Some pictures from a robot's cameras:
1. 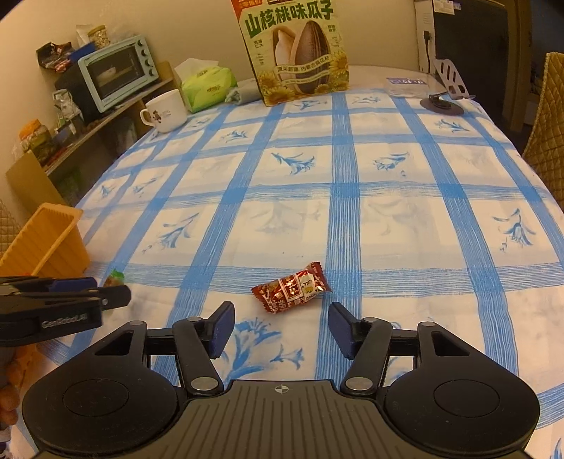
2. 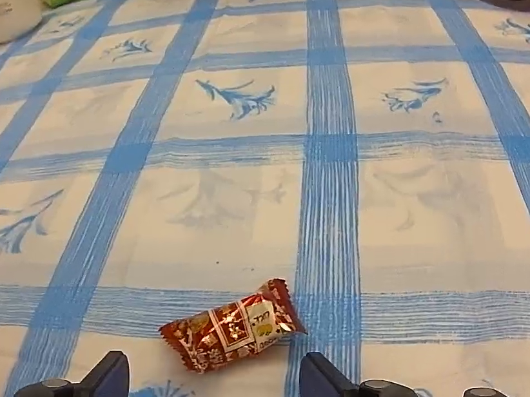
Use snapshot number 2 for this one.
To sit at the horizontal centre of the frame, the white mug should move right.
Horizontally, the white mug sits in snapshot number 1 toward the left.
